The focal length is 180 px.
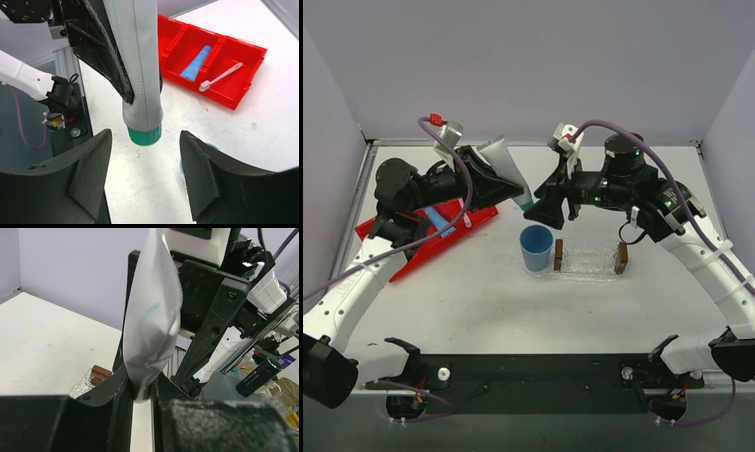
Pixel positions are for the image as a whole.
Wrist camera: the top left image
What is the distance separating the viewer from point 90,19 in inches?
5.25

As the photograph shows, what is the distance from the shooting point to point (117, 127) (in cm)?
56.1

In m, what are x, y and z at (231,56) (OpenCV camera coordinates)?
(0.255, -0.168, 0.561)

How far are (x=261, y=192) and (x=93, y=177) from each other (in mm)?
81

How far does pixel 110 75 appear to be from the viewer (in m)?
0.13

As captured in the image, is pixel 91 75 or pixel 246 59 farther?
pixel 91 75

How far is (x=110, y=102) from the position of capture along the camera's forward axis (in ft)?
1.96

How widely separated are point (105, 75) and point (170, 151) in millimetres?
409

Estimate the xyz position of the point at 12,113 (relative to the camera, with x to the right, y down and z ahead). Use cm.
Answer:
(-48.9, 1.0, 65.2)

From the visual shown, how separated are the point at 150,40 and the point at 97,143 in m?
0.07

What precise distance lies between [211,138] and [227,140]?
1.65 inches

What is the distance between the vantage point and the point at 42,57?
2.419 feet

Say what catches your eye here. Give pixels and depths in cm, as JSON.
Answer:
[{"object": "red bin", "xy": [229, 95], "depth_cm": 53.2}, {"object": "pale grey toothpaste tube", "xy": [137, 61], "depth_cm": 9.5}, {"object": "bright blue tube", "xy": [196, 63], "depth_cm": 54.9}]

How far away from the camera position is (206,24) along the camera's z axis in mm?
652

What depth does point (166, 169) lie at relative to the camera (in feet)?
1.60

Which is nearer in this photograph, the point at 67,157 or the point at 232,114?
the point at 67,157

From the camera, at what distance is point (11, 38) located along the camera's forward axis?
25.24 inches
